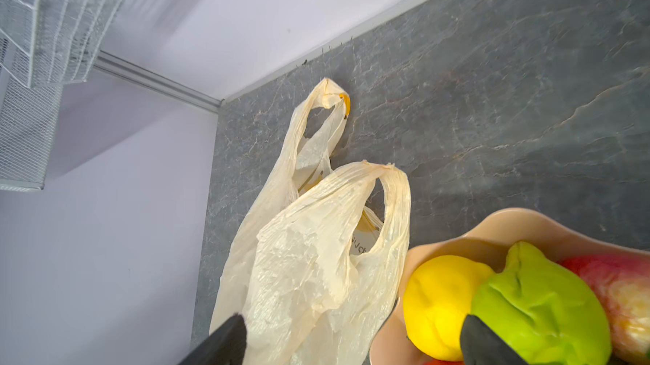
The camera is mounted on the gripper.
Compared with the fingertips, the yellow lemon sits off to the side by 6.6 centimeters right.
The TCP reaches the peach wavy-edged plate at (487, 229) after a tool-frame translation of 11.3 centimeters right, 3.0 centimeters down and 10.3 centimeters forward.
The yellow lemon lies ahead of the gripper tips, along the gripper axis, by 6.6 centimeters.
